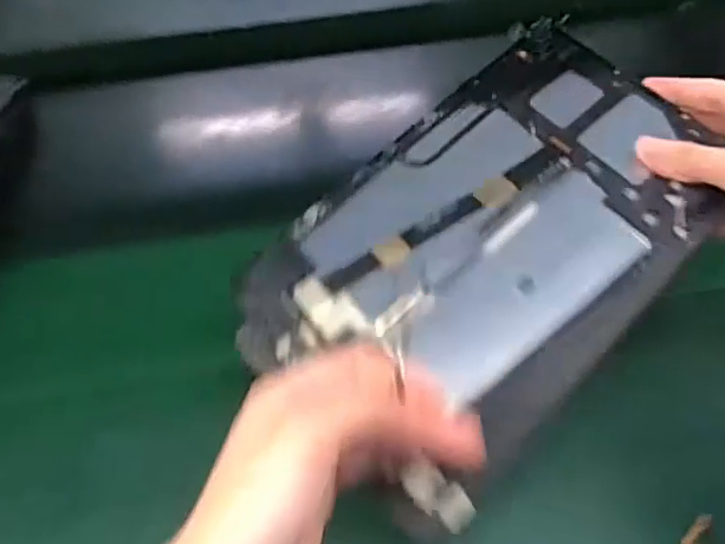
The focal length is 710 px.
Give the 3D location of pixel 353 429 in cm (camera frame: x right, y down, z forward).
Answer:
(-0.3, 5.6, 25.2)

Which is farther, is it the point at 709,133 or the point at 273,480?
the point at 709,133

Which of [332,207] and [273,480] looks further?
[332,207]

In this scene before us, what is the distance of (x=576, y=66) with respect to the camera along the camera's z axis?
0.400m

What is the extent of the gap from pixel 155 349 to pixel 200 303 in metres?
0.050

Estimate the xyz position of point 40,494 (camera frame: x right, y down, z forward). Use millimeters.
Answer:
(-200, 139, 448)

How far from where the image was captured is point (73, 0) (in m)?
0.869

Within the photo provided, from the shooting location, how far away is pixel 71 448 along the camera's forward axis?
1.537 feet

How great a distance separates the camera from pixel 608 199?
1.179ft

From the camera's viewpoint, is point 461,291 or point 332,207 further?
point 332,207

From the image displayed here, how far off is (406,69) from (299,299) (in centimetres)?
49.7

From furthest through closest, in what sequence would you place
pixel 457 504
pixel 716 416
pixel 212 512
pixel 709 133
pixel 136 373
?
pixel 136 373
pixel 716 416
pixel 709 133
pixel 457 504
pixel 212 512

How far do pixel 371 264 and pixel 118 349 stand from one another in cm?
22.2

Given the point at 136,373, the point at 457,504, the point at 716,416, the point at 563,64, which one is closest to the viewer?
the point at 457,504

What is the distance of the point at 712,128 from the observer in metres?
0.360

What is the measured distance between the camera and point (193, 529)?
0.233 meters

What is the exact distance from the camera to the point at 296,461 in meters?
0.239

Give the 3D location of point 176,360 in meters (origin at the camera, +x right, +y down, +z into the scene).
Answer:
(-0.134, 0.064, 0.519)

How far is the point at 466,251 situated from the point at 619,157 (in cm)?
9.2

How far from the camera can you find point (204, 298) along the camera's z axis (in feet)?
1.797

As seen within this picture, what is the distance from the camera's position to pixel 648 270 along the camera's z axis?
33.9cm

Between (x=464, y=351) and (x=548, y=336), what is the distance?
0.041m

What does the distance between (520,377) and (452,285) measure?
0.060 metres
